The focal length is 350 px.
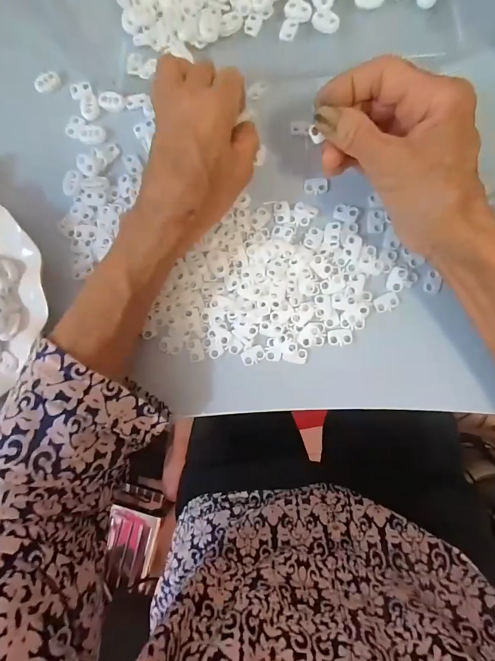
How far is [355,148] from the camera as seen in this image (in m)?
0.209

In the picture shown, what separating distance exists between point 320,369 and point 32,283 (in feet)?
0.792

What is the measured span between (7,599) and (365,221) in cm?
31.8

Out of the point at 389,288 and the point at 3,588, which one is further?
the point at 389,288

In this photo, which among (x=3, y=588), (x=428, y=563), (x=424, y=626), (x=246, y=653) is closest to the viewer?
(x=3, y=588)

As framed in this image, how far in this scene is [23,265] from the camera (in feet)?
0.899

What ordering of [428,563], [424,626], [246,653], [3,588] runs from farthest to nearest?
[428,563], [424,626], [246,653], [3,588]

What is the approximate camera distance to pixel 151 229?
226 millimetres

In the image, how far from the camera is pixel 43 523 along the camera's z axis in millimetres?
215

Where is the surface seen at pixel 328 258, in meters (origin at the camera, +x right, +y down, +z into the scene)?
(0.063, -0.056, 0.273)

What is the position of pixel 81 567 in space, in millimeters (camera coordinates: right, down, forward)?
(-106, 151, 226)

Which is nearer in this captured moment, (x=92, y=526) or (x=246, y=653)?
(x=246, y=653)

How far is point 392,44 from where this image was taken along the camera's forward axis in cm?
30.3

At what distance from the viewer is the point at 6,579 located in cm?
18.3

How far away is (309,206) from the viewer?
0.275 meters

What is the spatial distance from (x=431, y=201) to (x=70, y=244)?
0.264 meters

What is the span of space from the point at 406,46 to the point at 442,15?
0.098 feet

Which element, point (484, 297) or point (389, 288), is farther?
point (389, 288)

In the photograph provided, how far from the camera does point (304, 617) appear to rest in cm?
25.2

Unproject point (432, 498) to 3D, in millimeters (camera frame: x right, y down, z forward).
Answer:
(233, 212, 444)

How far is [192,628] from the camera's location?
0.805 ft

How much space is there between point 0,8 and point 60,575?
0.465m

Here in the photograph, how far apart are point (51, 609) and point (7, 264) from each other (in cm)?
23.1
